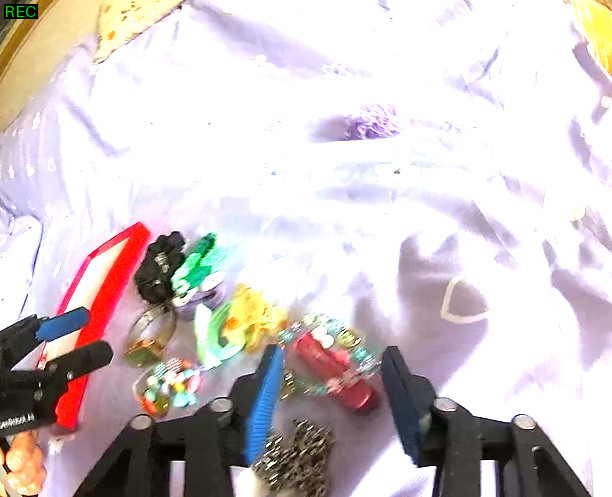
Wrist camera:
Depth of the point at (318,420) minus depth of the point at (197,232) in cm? -16.7 centimeters
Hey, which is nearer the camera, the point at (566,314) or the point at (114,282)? the point at (566,314)
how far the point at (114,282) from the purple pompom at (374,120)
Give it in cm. 35.6 centimeters
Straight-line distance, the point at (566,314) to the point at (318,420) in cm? 15.1 centimeters
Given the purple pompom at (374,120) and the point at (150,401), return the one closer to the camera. the point at (150,401)
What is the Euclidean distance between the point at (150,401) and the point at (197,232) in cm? 18.2 centimeters
